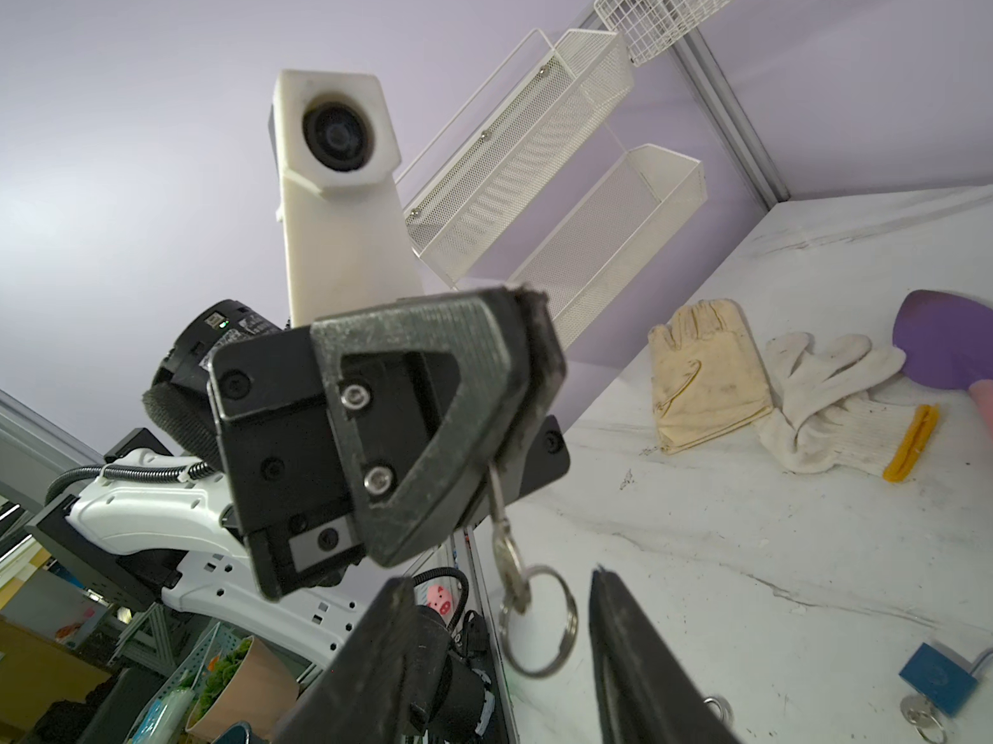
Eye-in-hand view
- Which side of the photo, bottom or top, should a crop start from so that the small silver key at <499, 509> disappears before the blue padlock at <938, 687>?
1: bottom
2: top
- 2
- Which direction word would mislead someone about where the small silver key at <499, 509> is relative to the blue padlock at <938, 687>, right or left?
1: right
2: left
- 1
- If the blue padlock at <938, 687> were exchanged with the small silver key at <499, 509>, would the blue padlock at <938, 687> have to travel rightward in the camera's view?
1: no
2: yes
- 1
- Would the small silver key at <499, 509> take up less of the picture if it were relocated to the blue padlock at <938, 687>'s position?
1: no
2: yes
- 2
